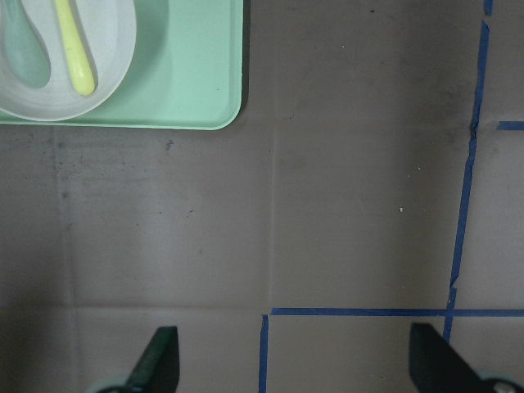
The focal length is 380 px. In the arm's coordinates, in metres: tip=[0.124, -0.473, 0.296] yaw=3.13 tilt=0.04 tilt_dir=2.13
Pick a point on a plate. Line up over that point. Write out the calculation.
Plate: at (106, 22)
Going straight down, the gripper lands at: (270, 212)
Gap right in the picture ≈ -0.172 m
Gap up in the picture ≈ 0.214 m
Picture right, in the arm's axes = (cos(yaw), sin(yaw)) = (cos(3.13), sin(3.13)) = (-1.000, 0.012)
Picture up, in the arm's axes = (-sin(yaw), cos(yaw)) = (-0.012, -1.000)
Move = gap right × picture right + gap up × picture up = -0.172 × (-1.000, 0.012) + 0.214 × (-0.012, -1.000) = (0.169, -0.216) m
Goal = tip + move = (0.124, -0.473) + (0.169, -0.216) = (0.293, -0.689) m
Distance to move = √(0.169² + (-0.216)²) = 0.274 m
Lined up already (within 0.02 m)? 0.274 ≥ 0.02, so no
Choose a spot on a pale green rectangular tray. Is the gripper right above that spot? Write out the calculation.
Pale green rectangular tray: at (182, 82)
Going straight down, the gripper lands at: (270, 212)
Gap right in the picture ≈ -0.095 m
Gap up in the picture ≈ 0.151 m
Picture right, in the arm's axes = (cos(yaw), sin(yaw)) = (cos(3.13), sin(3.13)) = (-1.000, 0.012)
Picture up, in the arm's axes = (-sin(yaw), cos(yaw)) = (-0.012, -1.000)
Move = gap right × picture right + gap up × picture up = -0.095 × (-1.000, 0.012) + 0.151 × (-0.012, -1.000) = (0.093, -0.152) m
Goal = tip + move = (0.124, -0.473) + (0.093, -0.152) = (0.217, -0.625) m
Distance to move = √(0.093² + (-0.152)²) = 0.178 m
Lined up (within 0.02 m)? 0.178 ≥ 0.02, so no
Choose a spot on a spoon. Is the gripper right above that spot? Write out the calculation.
Spoon: at (28, 57)
Going straight down, the gripper lands at: (270, 212)
Gap right in the picture ≈ -0.261 m
Gap up in the picture ≈ 0.180 m
Picture right, in the arm's axes = (cos(yaw), sin(yaw)) = (cos(3.13), sin(3.13)) = (-1.000, 0.012)
Picture up, in the arm's axes = (-sin(yaw), cos(yaw)) = (-0.012, -1.000)
Move = gap right × picture right + gap up × picture up = -0.261 × (-1.000, 0.012) + 0.180 × (-0.012, -1.000) = (0.259, -0.183) m
Goal = tip + move = (0.124, -0.473) + (0.259, -0.183) = (0.383, -0.656) m
Distance to move = √(0.259² + (-0.183)²) = 0.317 m
Lined up (within 0.02 m)? 0.317 ≥ 0.02, so no
